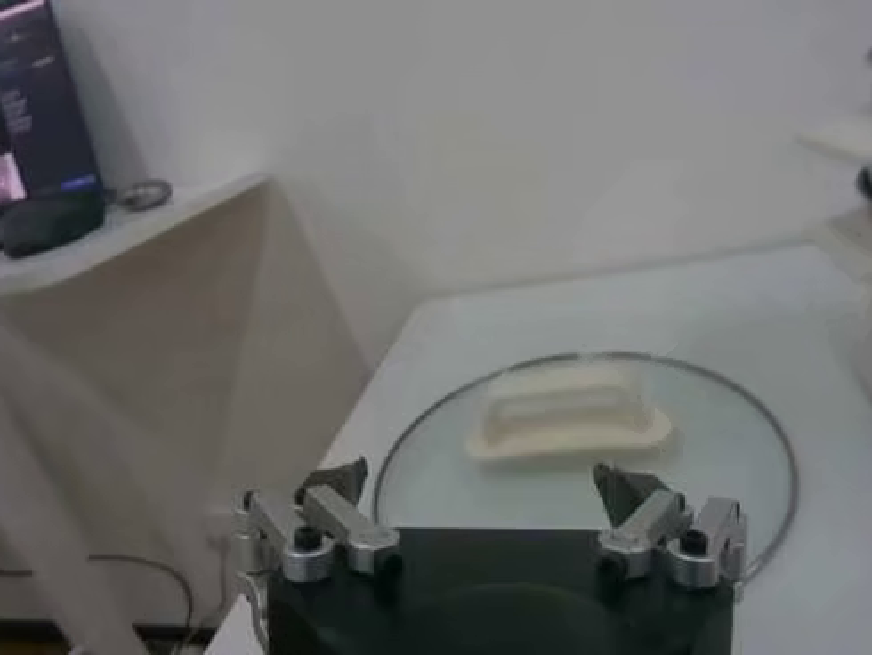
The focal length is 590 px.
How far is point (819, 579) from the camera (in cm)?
29.2
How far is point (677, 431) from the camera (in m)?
0.416
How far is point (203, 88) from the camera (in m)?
0.717
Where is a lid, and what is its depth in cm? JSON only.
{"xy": [726, 456], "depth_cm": 38.1}
